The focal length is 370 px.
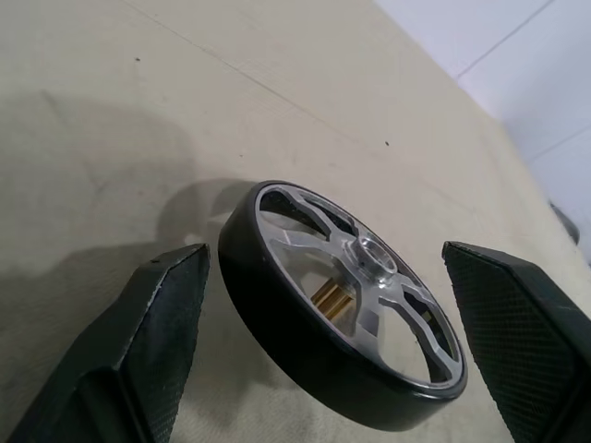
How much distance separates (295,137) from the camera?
0.188 m

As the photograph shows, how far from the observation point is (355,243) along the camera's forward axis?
0.403 ft

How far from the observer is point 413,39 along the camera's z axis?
22.07 inches

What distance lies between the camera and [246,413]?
0.324 ft

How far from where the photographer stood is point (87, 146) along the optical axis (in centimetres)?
11.0

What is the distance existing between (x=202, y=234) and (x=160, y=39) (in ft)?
0.302

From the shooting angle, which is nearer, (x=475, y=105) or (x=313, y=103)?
(x=313, y=103)

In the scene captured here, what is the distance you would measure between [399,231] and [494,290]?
0.136 meters

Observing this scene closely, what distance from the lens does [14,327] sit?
0.251 feet

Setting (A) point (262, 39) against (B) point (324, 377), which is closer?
(B) point (324, 377)

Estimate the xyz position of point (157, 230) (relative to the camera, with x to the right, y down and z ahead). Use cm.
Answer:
(-4.2, 0.2, 11.2)

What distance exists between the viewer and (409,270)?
13.6 cm

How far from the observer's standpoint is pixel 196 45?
6.63 inches

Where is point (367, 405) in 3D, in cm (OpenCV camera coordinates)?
(1.6, 4.1, 8.1)

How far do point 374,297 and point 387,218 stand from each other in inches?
4.38

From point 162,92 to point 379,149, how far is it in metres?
0.157

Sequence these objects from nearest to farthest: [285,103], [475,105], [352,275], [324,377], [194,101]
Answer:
[324,377]
[352,275]
[194,101]
[285,103]
[475,105]

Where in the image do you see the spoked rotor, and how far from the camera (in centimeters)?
(347, 300), 10.9 centimeters
